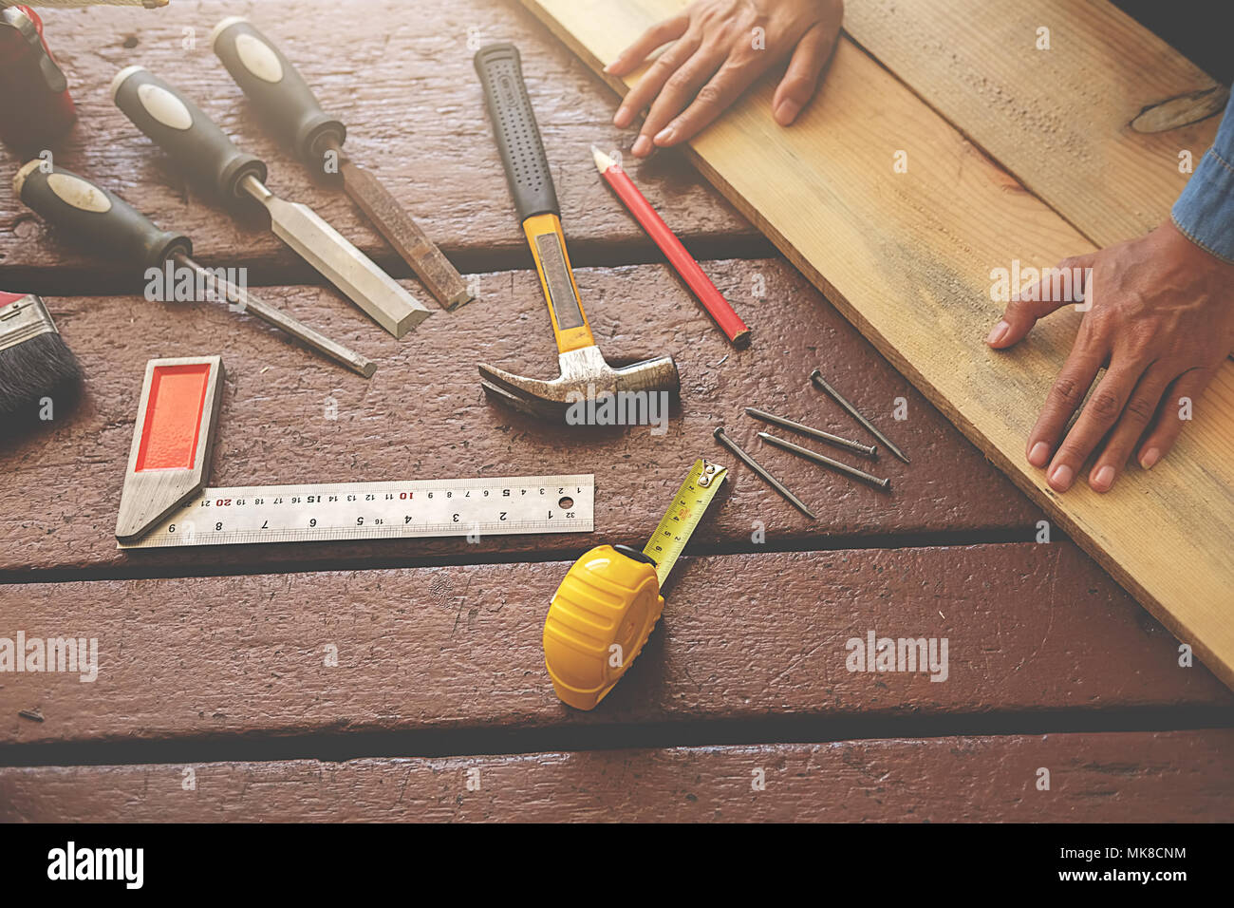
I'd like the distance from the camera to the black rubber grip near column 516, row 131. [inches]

27.4 inches

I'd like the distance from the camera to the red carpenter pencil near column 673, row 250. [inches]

26.1 inches

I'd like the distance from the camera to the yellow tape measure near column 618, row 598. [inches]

20.2 inches

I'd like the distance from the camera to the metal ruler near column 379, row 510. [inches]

23.7 inches

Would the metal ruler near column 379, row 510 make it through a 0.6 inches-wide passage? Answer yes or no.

no

